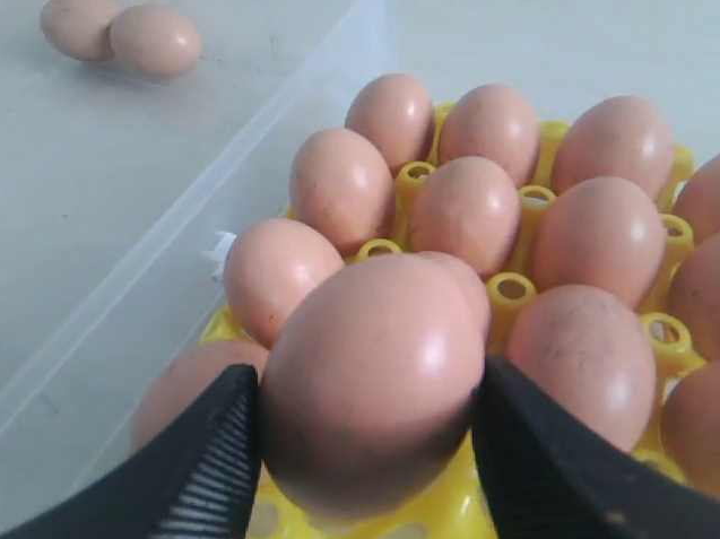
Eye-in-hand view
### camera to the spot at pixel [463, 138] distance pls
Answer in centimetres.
22.4cm

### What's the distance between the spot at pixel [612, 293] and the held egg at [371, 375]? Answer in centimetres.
11.8cm

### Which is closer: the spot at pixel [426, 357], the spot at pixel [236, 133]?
the spot at pixel [426, 357]

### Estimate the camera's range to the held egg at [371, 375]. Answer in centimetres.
9.7cm

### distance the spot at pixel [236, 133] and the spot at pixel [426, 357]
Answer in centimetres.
26.0cm

